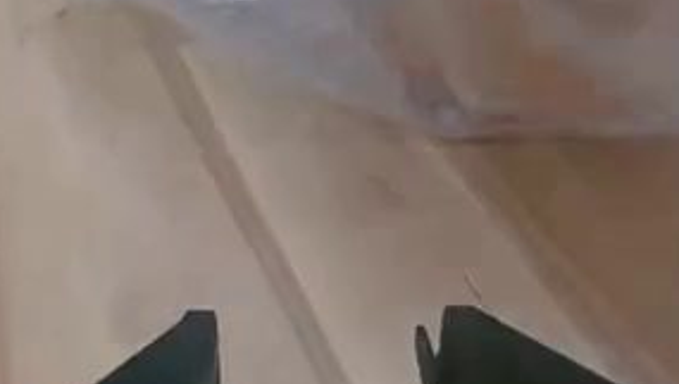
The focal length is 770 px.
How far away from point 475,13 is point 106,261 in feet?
0.389

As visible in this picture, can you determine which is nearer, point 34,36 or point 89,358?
point 89,358

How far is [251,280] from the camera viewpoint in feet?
0.599

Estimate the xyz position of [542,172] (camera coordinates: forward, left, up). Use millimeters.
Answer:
(198, -49, 5)

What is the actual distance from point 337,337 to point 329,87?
76 mm

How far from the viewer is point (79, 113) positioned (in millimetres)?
215

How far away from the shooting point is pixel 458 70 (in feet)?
0.696

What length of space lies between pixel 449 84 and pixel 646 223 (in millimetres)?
60

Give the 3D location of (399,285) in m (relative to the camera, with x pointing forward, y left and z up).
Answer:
(0.181, -0.013, -0.021)

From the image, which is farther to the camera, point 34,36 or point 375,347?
point 34,36

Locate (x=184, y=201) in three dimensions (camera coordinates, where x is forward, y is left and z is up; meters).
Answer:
(0.196, 0.040, -0.002)

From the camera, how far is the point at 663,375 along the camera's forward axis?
167 millimetres

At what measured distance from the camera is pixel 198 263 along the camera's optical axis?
186 mm

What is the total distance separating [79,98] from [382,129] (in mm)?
88

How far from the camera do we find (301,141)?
0.206 metres

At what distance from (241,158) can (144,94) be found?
39 mm

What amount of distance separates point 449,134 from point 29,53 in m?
0.129

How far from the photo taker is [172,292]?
0.595 feet

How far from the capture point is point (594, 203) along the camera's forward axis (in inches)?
7.55

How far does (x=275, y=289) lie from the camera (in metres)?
0.181
